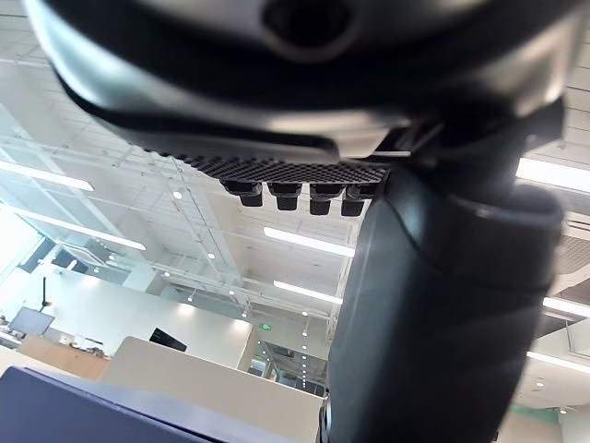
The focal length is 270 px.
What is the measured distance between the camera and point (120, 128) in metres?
0.054

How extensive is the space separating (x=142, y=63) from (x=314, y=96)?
0.088 ft

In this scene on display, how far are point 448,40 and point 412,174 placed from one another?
2.0cm

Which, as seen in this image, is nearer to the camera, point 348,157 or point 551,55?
point 551,55

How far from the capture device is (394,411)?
5.0cm

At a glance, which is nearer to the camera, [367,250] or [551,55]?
[551,55]

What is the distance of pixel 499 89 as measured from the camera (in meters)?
0.041

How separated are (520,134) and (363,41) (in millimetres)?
29

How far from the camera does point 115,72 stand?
0.043 meters

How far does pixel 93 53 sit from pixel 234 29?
2.3 centimetres

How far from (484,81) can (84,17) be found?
0.058 meters

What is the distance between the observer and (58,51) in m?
0.042

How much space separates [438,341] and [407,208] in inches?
0.92

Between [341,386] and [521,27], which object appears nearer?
[521,27]

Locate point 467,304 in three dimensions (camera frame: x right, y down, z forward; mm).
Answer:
(26, 11, 45)

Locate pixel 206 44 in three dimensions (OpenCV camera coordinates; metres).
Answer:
(-0.015, -0.028, 0.041)

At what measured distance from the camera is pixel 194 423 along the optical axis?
0.152m

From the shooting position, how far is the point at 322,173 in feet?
0.240

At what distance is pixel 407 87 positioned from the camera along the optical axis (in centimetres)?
4.2

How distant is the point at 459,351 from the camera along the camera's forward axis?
0.046m

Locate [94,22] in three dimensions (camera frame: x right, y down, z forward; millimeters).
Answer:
(-30, -30, 38)
